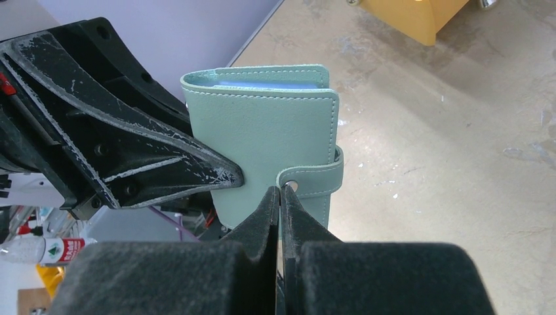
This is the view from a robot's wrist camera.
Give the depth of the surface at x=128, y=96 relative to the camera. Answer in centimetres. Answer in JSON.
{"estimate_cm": 15.8}
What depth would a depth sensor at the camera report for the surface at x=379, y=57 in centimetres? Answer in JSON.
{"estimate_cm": 47.8}
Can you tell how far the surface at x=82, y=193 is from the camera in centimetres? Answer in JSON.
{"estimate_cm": 16.3}
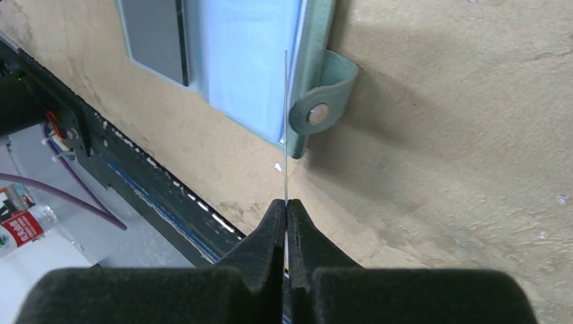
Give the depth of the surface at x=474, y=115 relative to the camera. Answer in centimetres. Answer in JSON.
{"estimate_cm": 13.3}
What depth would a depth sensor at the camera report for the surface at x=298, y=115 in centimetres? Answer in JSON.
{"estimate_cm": 14.2}
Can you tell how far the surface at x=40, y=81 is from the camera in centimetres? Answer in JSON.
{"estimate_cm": 40.0}
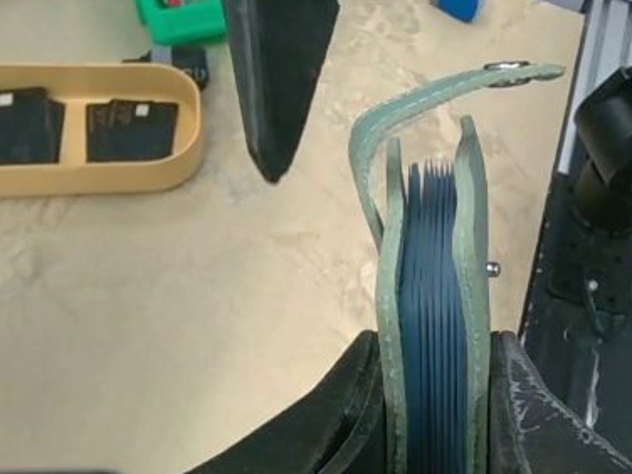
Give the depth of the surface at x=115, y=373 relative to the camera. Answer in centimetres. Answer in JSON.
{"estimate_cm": 53.1}
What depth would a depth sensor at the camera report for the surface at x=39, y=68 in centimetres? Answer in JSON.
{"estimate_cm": 61.7}
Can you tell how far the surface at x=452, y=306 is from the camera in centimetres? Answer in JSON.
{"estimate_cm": 11.1}
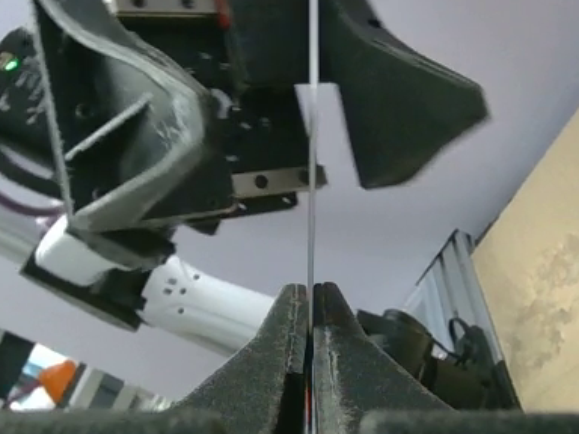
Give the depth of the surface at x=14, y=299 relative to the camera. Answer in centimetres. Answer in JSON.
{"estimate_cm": 113.0}
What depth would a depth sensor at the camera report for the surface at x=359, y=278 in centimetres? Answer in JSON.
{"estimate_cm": 89.5}
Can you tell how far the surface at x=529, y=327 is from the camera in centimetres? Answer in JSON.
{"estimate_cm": 59.6}
